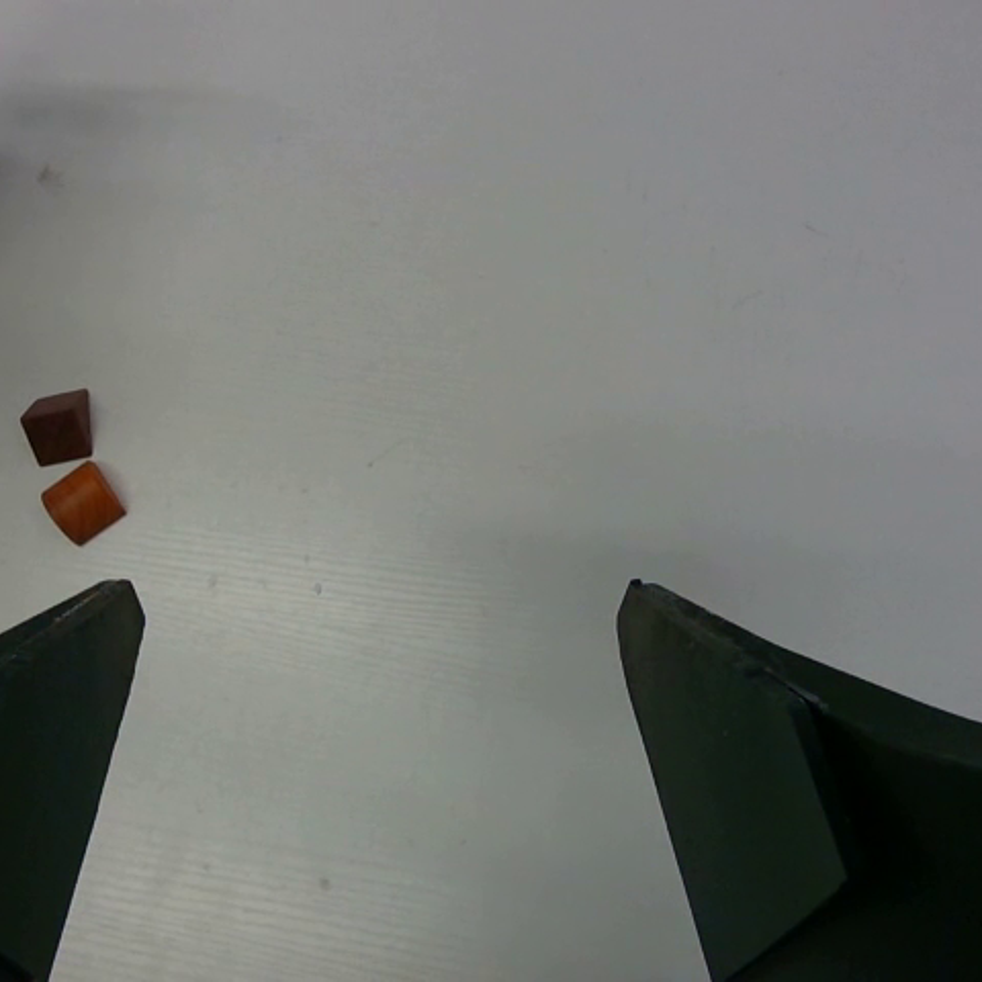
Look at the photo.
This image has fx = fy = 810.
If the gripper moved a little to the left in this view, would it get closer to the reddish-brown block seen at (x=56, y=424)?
yes
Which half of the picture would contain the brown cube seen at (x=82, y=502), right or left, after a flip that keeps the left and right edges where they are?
left
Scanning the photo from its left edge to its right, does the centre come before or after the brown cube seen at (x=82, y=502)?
after
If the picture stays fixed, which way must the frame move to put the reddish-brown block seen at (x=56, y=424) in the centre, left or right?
left
